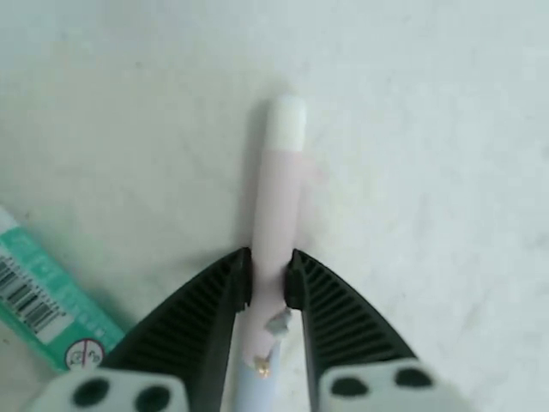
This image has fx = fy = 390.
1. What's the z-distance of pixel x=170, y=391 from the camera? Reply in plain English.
It's 72 mm away.
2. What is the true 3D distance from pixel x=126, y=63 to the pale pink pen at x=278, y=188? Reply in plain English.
Around 62 mm.
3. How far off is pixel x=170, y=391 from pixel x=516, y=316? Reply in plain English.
Around 128 mm.
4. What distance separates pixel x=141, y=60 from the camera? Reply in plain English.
123 mm.
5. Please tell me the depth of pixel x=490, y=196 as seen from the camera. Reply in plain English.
Maybe 135 mm.
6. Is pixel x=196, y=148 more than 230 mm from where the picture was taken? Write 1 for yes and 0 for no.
0
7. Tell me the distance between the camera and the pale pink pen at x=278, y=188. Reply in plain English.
Roughly 122 mm.
